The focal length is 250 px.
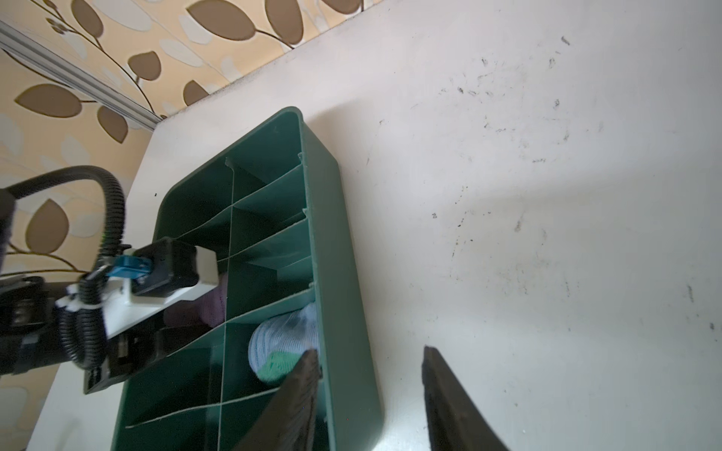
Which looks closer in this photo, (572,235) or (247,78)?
(572,235)

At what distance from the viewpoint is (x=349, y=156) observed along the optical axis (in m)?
0.319

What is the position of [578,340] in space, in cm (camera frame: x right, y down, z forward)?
(13.9, 7.6, 16.9)

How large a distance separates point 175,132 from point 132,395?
22.33 inches

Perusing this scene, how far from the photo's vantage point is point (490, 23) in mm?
287

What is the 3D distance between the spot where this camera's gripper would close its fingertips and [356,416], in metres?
0.103

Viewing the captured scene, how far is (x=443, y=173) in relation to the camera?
25.2 cm

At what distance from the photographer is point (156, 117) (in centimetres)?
71.9

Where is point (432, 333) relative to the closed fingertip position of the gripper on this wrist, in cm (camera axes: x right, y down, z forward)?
(5.3, 3.8, 11.6)

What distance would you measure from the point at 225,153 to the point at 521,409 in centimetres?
35.5

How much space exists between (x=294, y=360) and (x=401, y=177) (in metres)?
0.192

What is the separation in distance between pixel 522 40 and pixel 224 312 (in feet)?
1.317

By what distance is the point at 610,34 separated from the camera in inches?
8.76

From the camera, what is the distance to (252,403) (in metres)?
0.211

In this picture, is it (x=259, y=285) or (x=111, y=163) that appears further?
(x=111, y=163)

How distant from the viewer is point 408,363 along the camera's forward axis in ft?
0.692

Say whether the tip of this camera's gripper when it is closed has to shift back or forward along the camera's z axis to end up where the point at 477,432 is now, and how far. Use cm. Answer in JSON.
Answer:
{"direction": "back", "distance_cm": 3.5}

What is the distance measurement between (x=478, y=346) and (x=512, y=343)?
23 mm

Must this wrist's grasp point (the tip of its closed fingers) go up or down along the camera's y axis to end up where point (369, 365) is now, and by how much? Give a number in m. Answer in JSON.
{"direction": "down", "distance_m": 0.065}

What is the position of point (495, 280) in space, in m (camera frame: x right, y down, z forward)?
(0.099, 0.046, 0.202)

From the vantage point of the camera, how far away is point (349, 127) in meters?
0.337

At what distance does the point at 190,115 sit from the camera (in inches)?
23.56

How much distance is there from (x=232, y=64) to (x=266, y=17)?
0.466 feet

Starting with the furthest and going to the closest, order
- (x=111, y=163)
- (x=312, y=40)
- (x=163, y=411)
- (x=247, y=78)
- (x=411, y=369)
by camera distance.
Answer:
(x=111, y=163) > (x=247, y=78) > (x=312, y=40) > (x=163, y=411) > (x=411, y=369)

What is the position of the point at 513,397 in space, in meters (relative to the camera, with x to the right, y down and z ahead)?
(0.099, 0.115, 0.174)

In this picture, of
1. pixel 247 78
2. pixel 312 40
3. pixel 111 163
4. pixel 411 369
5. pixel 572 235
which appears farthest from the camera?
pixel 111 163

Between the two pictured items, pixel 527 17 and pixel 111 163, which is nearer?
pixel 527 17
